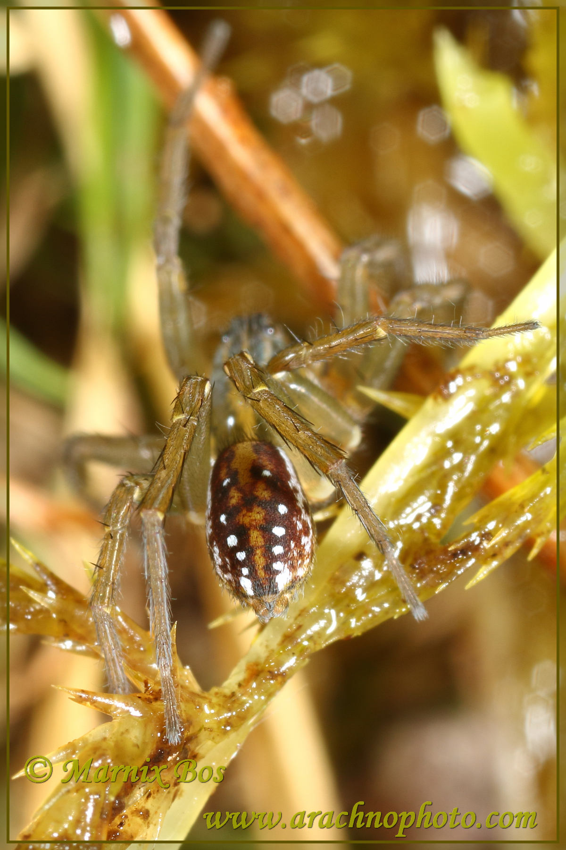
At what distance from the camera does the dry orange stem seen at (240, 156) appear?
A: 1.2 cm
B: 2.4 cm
B
